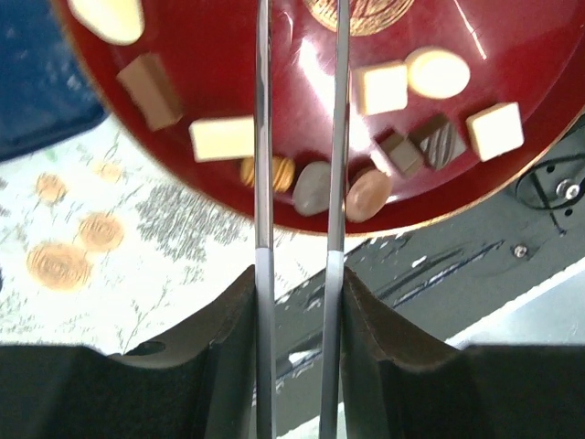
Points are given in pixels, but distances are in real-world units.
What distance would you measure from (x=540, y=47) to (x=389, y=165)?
112 millimetres

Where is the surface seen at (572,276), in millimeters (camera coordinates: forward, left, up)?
(303, -224, -46)

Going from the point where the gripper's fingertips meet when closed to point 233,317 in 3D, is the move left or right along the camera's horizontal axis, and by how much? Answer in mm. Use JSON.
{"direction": "left", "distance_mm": 18}

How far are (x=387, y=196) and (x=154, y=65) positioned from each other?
15.1 centimetres

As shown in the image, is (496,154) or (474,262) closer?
(496,154)

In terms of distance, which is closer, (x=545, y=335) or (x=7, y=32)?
(x=7, y=32)

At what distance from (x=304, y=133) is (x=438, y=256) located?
0.448 feet

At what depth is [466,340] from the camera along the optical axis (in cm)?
32.1

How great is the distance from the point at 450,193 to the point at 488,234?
0.058 m

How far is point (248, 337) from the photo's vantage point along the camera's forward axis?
0.114m

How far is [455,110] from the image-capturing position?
0.784 ft

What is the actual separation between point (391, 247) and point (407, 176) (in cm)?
6.4

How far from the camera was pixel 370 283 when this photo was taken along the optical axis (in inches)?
11.52

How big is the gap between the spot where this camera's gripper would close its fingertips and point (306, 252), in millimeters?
129

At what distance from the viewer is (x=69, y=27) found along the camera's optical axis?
0.188 meters

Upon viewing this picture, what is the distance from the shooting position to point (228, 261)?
276 mm

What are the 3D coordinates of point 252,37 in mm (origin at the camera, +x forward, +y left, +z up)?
(216, 22, 99)

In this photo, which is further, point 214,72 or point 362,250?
point 362,250

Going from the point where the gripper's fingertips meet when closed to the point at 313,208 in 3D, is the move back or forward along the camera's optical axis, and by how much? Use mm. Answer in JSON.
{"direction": "forward", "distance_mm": 92}

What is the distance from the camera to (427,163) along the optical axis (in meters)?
0.243

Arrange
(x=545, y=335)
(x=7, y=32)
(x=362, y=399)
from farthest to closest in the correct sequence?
(x=545, y=335) → (x=7, y=32) → (x=362, y=399)

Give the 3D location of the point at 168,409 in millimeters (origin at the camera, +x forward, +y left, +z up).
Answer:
(53, 17, -26)

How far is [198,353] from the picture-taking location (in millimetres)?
70

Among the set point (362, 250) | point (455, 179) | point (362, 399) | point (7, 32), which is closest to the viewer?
point (362, 399)

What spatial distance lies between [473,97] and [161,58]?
184mm

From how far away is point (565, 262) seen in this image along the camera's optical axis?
0.967ft

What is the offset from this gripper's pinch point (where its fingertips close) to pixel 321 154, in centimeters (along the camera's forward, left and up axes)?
(9.1, -1.4, 6.0)
